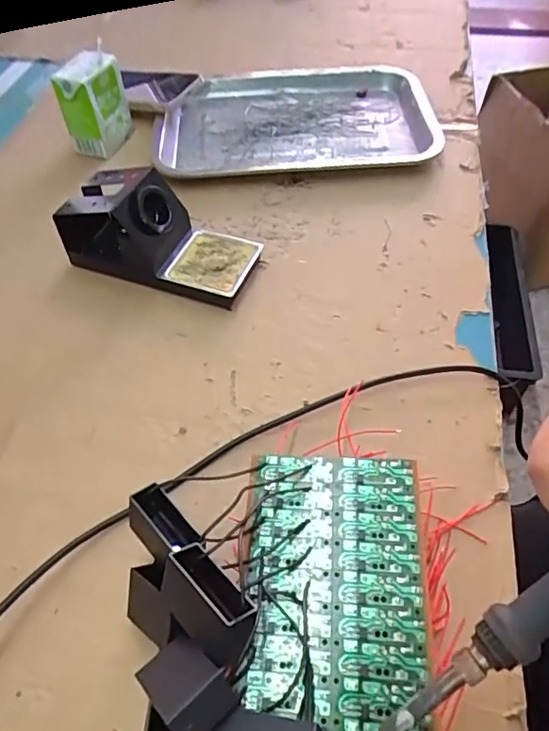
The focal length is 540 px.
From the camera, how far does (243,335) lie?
442 mm

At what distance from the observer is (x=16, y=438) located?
0.40m

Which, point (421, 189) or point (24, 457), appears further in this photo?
point (421, 189)

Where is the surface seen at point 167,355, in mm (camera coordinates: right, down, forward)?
(-85, -8, 432)

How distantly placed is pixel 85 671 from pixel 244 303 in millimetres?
284

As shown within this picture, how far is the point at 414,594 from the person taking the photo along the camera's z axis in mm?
271

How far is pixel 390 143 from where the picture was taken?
59.8 centimetres

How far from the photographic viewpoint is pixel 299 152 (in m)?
0.59

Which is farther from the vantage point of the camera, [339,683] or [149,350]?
[149,350]

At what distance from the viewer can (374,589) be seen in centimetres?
27.5

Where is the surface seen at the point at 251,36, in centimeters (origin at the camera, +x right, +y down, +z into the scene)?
(-3.6, -51.6, 85.1)

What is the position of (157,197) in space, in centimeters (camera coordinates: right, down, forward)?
(-9.7, -13.9, 44.9)

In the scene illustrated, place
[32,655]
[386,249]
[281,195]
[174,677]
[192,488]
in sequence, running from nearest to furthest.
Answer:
[174,677] → [32,655] → [192,488] → [386,249] → [281,195]

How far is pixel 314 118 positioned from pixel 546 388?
3.162 feet

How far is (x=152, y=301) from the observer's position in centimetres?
46.7

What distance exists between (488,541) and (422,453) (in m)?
0.07

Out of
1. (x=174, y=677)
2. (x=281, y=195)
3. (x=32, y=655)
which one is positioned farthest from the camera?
(x=281, y=195)

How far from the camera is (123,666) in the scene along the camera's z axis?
0.30 meters

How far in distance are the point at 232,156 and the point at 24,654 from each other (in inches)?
19.18

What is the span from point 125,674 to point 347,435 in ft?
0.60

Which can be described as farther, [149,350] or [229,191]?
[229,191]

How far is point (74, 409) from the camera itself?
0.41m

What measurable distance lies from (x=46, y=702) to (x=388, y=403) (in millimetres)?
277
